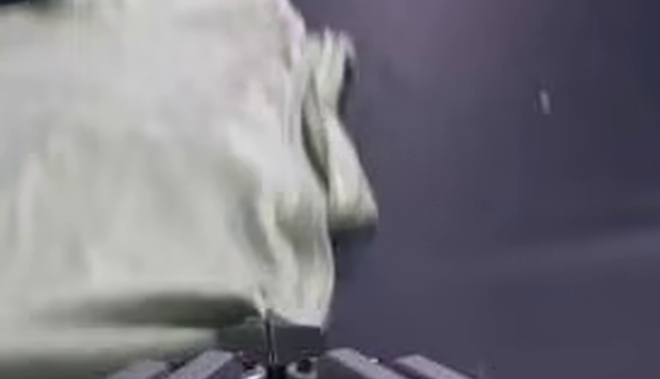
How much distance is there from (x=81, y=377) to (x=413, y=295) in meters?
0.153

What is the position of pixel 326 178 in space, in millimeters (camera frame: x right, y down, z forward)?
(-3, -6, 420)

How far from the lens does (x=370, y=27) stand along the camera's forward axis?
594mm

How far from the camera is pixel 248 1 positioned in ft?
2.036

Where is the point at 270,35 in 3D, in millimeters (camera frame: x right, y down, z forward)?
(-43, -109, 561)

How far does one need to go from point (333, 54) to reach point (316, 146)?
0.109 meters

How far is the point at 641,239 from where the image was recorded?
397mm

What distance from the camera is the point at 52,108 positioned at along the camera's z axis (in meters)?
0.473

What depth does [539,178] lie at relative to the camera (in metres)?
0.439

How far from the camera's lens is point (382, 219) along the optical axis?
0.414m

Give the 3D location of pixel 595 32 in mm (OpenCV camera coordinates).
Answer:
(182, -109, 575)

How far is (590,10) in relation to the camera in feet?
1.986

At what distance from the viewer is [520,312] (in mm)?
361

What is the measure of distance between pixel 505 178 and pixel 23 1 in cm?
45.3

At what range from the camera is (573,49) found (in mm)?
557

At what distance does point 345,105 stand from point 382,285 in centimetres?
16.4
